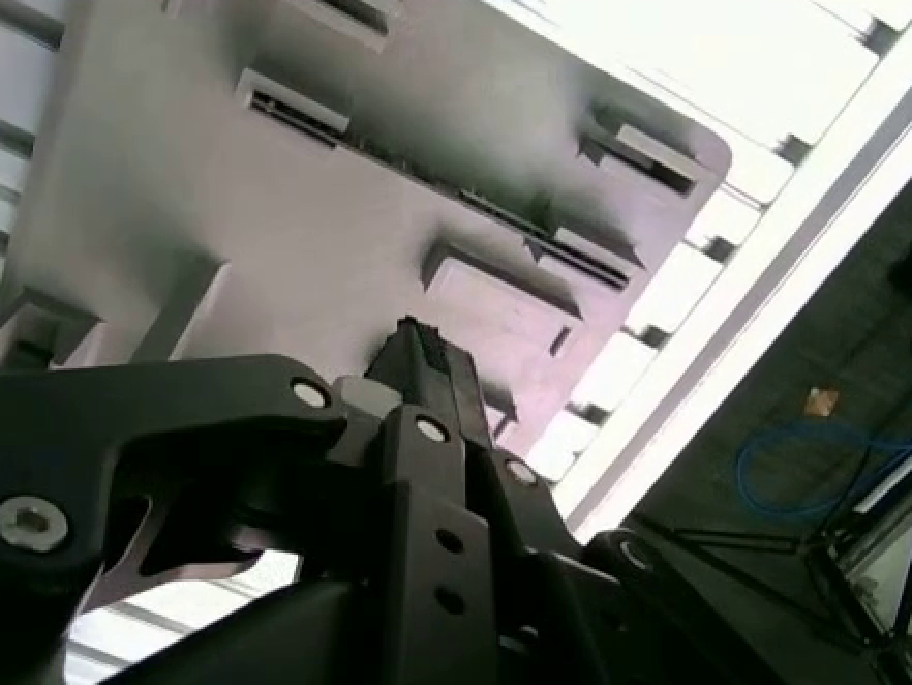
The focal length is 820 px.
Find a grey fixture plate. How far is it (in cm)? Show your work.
Pixel: (458, 116)
Opposite edges: (55, 101), (663, 261)
Apparent size = sqrt((663 - 55)^2 + (261 - 101)^2) = 629 px
Actual size ≈ 21.9 cm
Distance = focal length * actual size / apparent size = 820 * 21.9 / 629 = 28.6 cm
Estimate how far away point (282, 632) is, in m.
0.082
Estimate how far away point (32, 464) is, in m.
0.082
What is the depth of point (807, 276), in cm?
30.1
